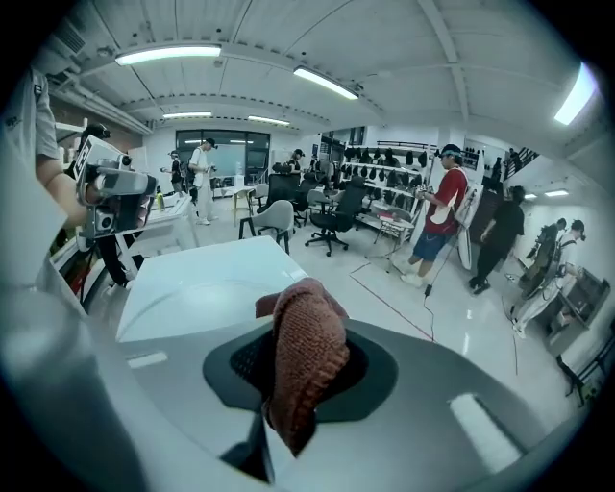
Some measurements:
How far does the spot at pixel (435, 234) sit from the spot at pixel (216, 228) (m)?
3.45 m

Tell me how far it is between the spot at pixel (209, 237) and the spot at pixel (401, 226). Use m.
2.88 m

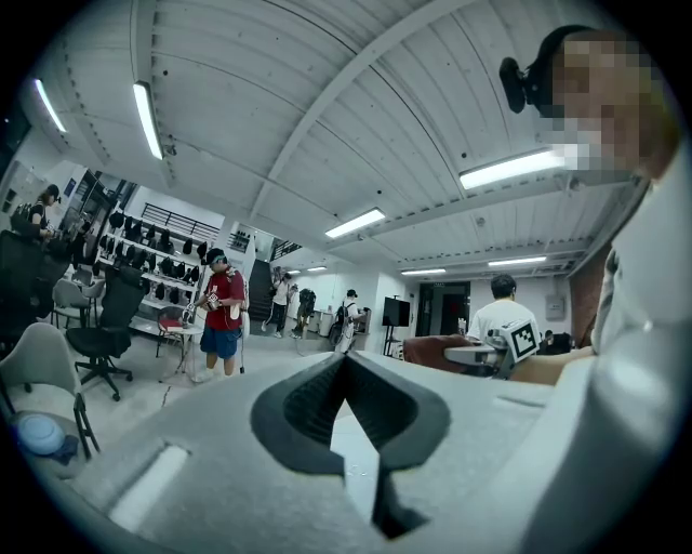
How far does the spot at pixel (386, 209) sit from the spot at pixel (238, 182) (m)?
2.57 m

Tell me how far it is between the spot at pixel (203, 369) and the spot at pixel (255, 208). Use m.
2.84 m

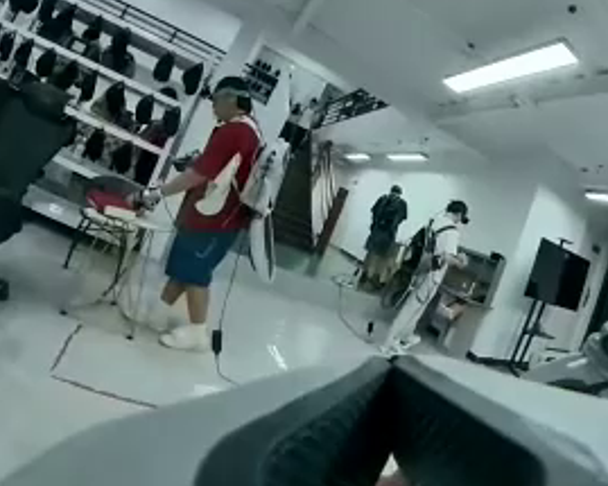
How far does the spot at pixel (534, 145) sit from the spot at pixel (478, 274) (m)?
1.85 m

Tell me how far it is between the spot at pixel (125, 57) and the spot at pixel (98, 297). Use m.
1.97 m

